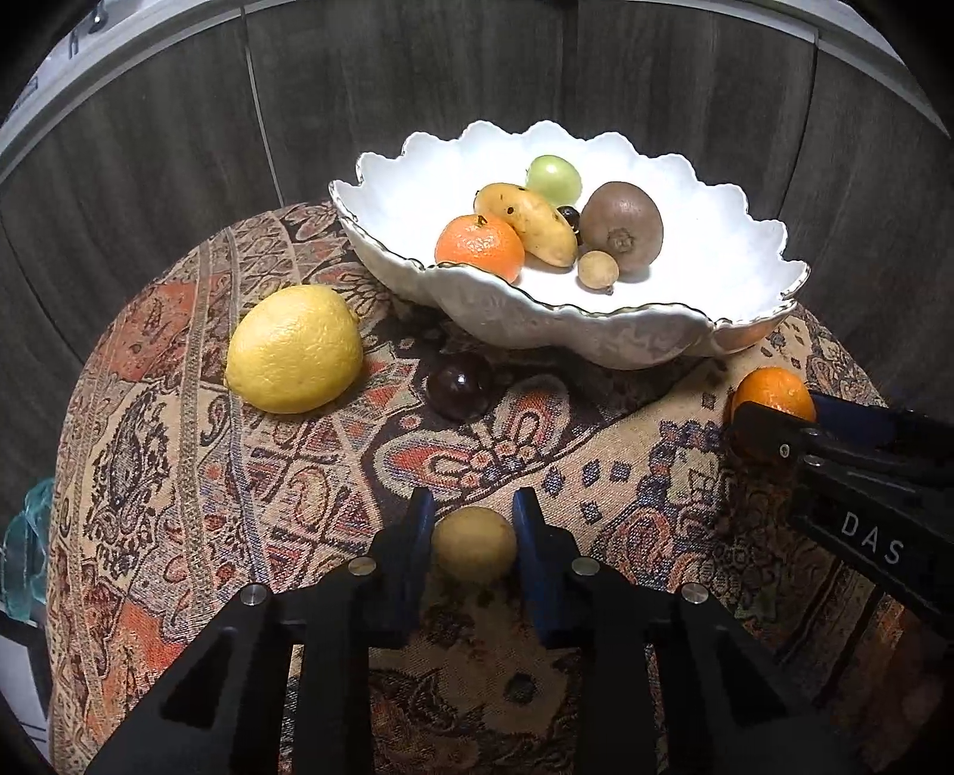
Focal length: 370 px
- Give me the range from the camera to the patterned cloth at (186, 496). A rough figure will do.
- 127 mm.
- Can I get the width of the dark cherry-like fruit at (458, 388)? A rough figure will do.
- 27 mm.
- Out of the white scalloped bowl at (720, 284) and the dark cherry-like fruit at (458, 388), which one is the farther away?
- The white scalloped bowl.
- Which one's further back, the lemon at (296, 353) or the small tan round fruit at (475, 545)?
- The lemon.
